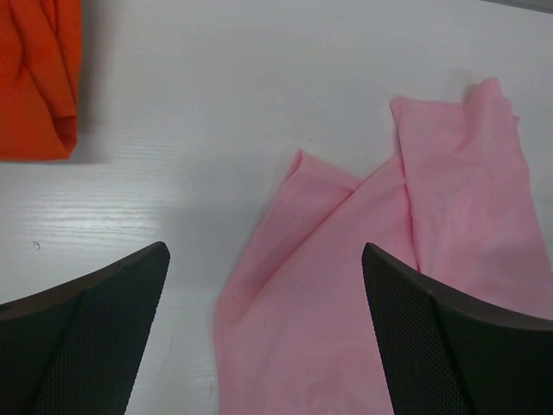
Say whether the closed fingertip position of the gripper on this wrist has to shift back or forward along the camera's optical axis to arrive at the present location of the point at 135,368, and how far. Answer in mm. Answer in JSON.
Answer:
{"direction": "back", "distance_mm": 33}

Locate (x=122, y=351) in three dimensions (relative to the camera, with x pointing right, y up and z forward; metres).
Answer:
(-0.049, -0.044, 0.106)

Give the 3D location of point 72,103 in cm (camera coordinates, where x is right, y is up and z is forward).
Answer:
(-15.4, 8.1, 25.3)

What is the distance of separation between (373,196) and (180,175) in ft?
0.642

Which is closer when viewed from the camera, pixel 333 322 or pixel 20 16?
pixel 20 16

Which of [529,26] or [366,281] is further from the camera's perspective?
[529,26]

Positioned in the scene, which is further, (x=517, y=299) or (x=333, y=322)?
(x=517, y=299)

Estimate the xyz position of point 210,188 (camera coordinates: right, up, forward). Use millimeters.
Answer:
(-63, 21, 322)

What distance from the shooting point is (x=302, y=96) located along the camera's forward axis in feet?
1.126

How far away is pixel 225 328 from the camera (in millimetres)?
323

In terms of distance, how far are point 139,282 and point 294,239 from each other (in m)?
0.229

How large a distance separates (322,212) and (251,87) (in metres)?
0.142

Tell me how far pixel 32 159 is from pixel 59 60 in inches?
3.00

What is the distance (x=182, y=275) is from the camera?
31.6cm

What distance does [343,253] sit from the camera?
350 mm

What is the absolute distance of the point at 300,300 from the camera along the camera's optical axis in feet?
1.113

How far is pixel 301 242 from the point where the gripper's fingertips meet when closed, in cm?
19.6

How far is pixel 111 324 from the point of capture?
9.9 cm

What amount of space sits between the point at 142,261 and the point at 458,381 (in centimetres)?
10.1

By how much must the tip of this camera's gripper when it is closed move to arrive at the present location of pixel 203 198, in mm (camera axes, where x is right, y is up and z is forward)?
(-63, 28, 171)

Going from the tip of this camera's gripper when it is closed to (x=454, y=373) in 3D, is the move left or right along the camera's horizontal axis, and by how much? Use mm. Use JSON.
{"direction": "right", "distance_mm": 44}

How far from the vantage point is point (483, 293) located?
39.5cm

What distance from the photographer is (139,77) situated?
30.7 cm

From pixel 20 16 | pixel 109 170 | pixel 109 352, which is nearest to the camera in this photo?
pixel 109 352

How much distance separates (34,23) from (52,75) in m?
0.036

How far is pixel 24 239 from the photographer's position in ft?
0.938

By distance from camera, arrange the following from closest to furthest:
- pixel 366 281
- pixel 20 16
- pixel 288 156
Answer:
pixel 366 281 → pixel 20 16 → pixel 288 156
